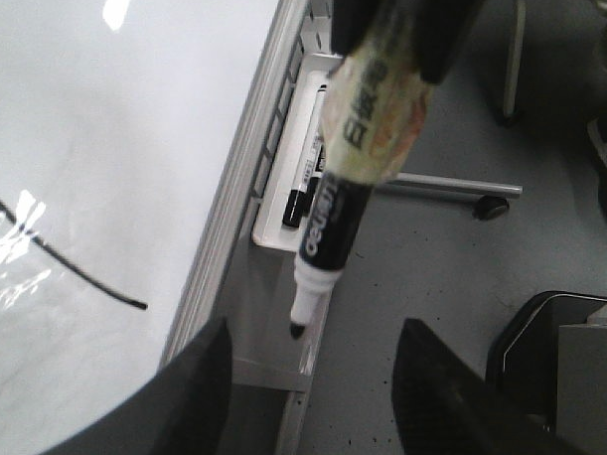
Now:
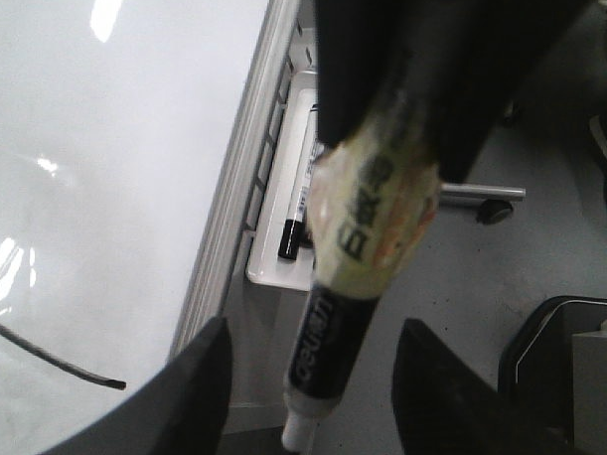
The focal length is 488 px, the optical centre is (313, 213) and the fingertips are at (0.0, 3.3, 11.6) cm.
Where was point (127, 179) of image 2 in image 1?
[153, 129]
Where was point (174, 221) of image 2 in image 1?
[193, 168]
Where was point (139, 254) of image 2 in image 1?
[162, 194]
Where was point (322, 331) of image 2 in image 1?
[328, 211]
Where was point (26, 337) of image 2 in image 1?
[64, 253]
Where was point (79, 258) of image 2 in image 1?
[112, 191]
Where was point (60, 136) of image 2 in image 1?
[96, 87]
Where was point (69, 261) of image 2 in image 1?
[102, 193]
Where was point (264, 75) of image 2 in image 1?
[280, 42]
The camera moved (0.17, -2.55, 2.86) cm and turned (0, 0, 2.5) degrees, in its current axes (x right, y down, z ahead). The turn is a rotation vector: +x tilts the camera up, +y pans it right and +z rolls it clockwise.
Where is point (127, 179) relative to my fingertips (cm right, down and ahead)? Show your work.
In image 1: (153, 129)
Lens distortion: small
Corrected for the turn = (153, 129) rotated by (0, 0, -2.5) degrees = (149, 136)
Disparity in y = 136 − 179 = -43 px
Pixels from centre = 136 − 213 = -77 px
Depth = (focal length × move down − pixels from centre × move ahead) / disparity = (488 × (-2.55) − (-77) × 2.86) / (-43) = (-1244.4 − (-220.22)) / (-43) = -1024.18 / (-43) = 23.8 cm
Right of the camera = (x − centre x) × depth / focal length = (127 − 313) × 23.8 / 488 = -9.1 cm
Down from the camera = (y − centre y) × depth / focal length = (179 − 213) × 23.8 / 488 = -1.7 cm
From the fingertips = (right, down, depth) − fingertips = (-9.1, -1.7, 23.8) − (0.0, 3.3, 11.6) = (-9.1, -5.0, 12.2) cm
Is that point where the fingertips would close? no
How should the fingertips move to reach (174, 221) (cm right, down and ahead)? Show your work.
In image 1: (193, 168)
Lens distortion: small
Corrected for the turn = (193, 168) rotated by (0, 0, -2.5) degrees = (191, 173)
Disparity in y = 173 − 221 = -48 px
Pixels from centre = 173 − 213 = -40 px
Depth = (focal length × move down − pixels from centre × move ahead) / disparity = (488 × (-2.55) − (-40) × 2.86) / (-48) = (-1244.4 − (-114.4)) / (-48) = -1130 / (-48) = 23.5 cm
Right of the camera = (x − centre x) × depth / focal length = (174 − 313) × 23.5 / 488 = -6.7 cm
Down from the camera = (y − centre y) × depth / focal length = (221 − 213) × 23.5 / 488 = 0.4 cm
From the fingertips = (right, down, depth) − fingertips = (-6.7, 0.4, 23.5) − (0.0, 3.3, 11.6) = (-6.7, -2.9, 11.9) cm
Is that point where the fingertips would close? no
